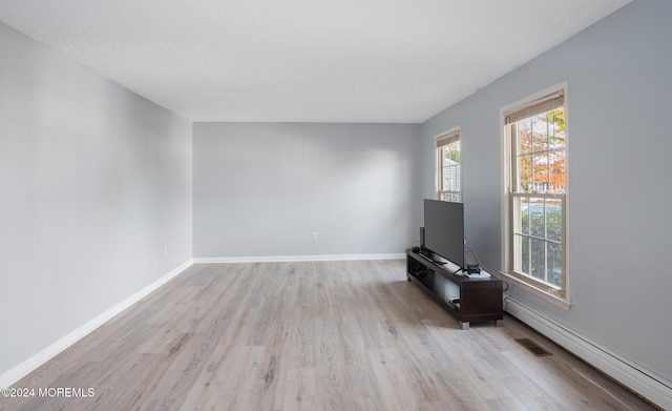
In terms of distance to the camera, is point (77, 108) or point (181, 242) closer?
point (77, 108)

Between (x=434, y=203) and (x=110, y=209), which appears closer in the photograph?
(x=110, y=209)

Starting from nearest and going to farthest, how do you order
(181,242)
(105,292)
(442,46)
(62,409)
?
(62,409) → (442,46) → (105,292) → (181,242)

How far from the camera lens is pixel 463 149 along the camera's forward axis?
160 inches

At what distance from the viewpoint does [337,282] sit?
14.3 feet

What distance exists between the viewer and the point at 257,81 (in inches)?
133

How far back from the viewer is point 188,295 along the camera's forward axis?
12.5ft

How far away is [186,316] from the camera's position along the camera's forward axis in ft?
10.4

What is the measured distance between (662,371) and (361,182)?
4308 millimetres

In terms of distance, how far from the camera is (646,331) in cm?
188

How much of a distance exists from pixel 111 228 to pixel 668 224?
4.29 meters

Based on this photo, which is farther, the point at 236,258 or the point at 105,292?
the point at 236,258

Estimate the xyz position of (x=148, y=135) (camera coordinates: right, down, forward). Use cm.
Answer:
(-233, -87, 402)

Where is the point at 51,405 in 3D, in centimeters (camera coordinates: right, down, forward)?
(-164, 115, 186)

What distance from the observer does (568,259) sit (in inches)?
96.3

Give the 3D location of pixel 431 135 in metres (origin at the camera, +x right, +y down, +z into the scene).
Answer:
(1.55, -1.15, 5.27)

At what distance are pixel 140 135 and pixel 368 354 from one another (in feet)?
11.5

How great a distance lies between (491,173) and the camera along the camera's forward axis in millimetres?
3443

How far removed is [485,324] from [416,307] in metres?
0.68

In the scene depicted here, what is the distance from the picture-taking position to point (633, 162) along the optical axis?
194 cm

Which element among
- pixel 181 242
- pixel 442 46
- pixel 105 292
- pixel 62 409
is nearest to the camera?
pixel 62 409

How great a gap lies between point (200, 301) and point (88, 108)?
7.17 ft

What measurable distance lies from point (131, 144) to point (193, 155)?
183cm
